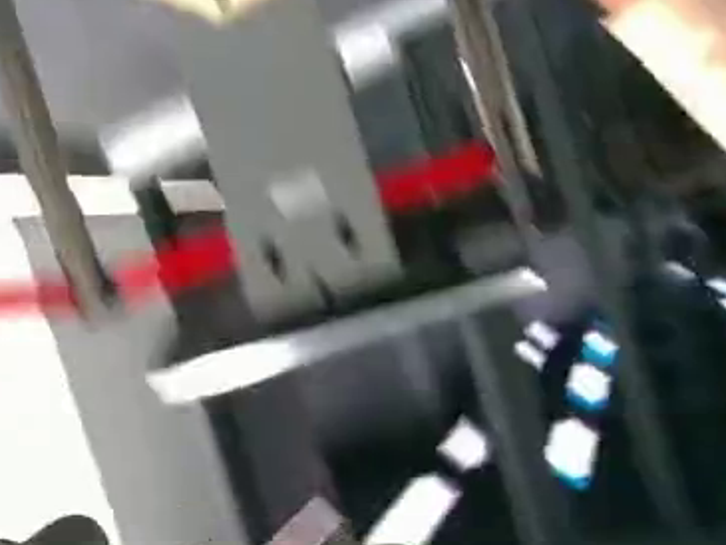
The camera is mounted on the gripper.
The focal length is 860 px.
> what is distance of the spot at pixel (78, 446) to the camera
(1) 5.7 m (2) 3.2 m
(2) 3.2 m
> Tell me which of the spot at pixel (480, 52) and the spot at pixel (661, 524) sits nearer to the lens.
(1) the spot at pixel (661, 524) (2) the spot at pixel (480, 52)
(2) the spot at pixel (480, 52)
> Give the 3D distance separating the spot at pixel (514, 442) and the spot at pixel (613, 458). No need to be exact.
0.4 m
> How far from the camera would you say the spot at pixel (223, 458) is?
(1) 12.6 m (2) 3.7 m (3) 6.8 m (4) 2.0 m
(2) 3.7 m
> depth from camera for the spot at pixel (613, 458)
(1) 5.6 m (2) 14.0 m (3) 8.8 m (4) 3.5 m
(4) 3.5 m
> Any idea how far the spot at pixel (480, 52) is from the spot at pixel (474, 458)?
(1) 2.5 m (2) 3.7 m (3) 5.5 m
(1) 2.5 m
> What distance separates the spot at pixel (78, 446) from the spot at pixel (223, 458)?
(1) 1.6 m (2) 0.7 m (3) 1.1 m
(2) 0.7 m
